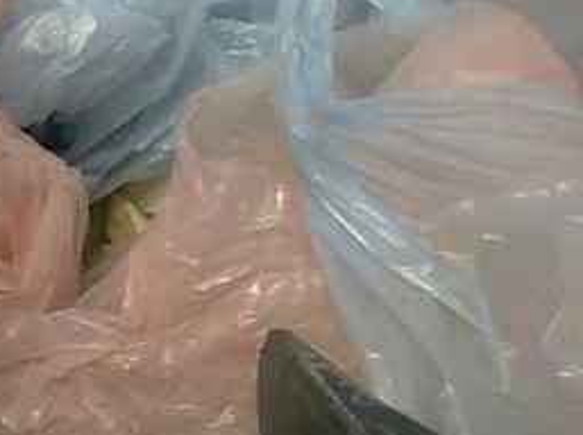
Work out how far pixel (10, 399) is from the camera's viewpoint. Give it in m. 0.146
How far off is pixel (44, 30) from whoever took this picture? Give it in m. 0.181
Find the depth of pixel (286, 164). Give it in m. 0.165
Depth estimate for pixel (482, 302), please. Give it in m. 0.146
What distance separates pixel (128, 433) from the camera? Give it in m. 0.146
